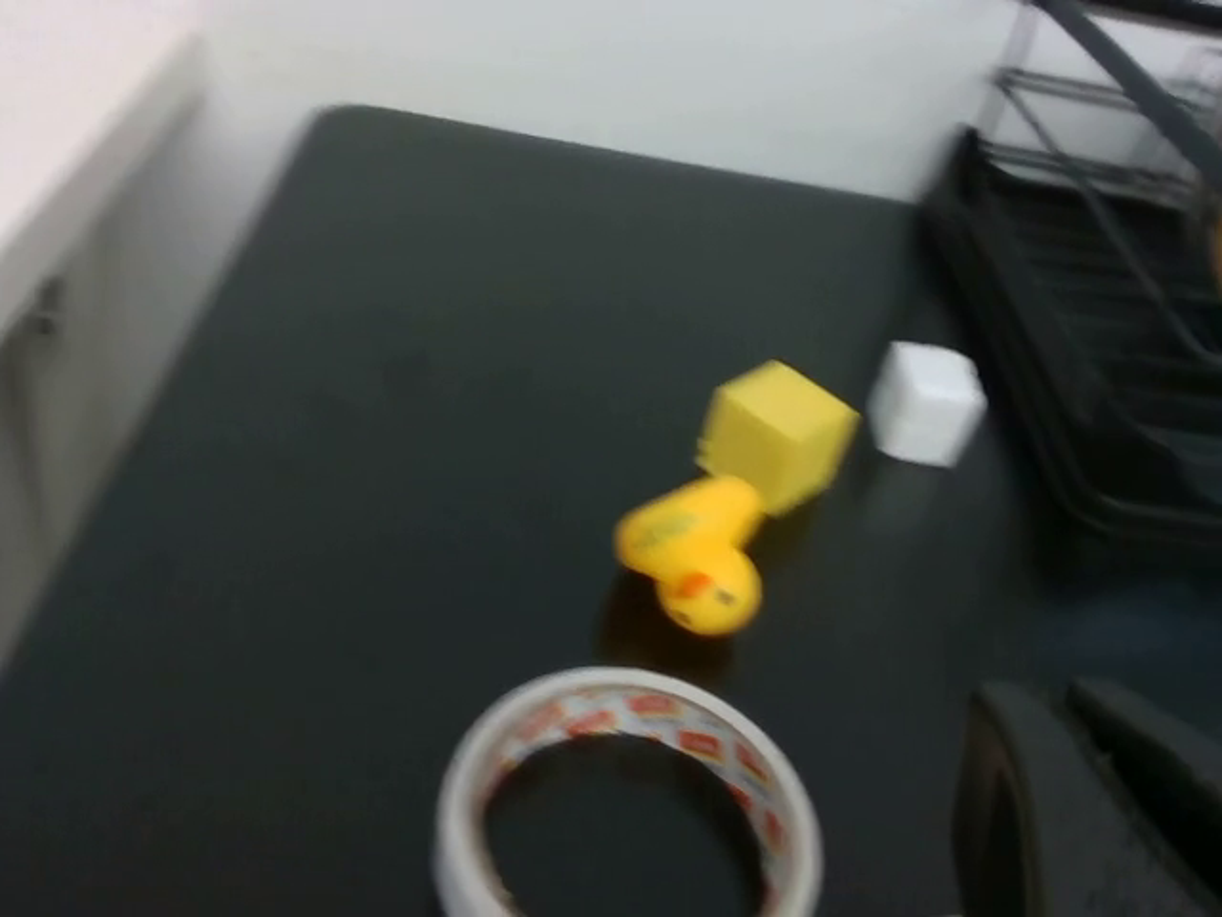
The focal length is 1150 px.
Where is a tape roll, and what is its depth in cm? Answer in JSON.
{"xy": [583, 702], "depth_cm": 33.4}
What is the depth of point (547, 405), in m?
0.464
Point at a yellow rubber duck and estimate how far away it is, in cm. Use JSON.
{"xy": [684, 539], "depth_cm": 37.4}
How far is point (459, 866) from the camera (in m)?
0.283
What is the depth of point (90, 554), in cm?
36.0
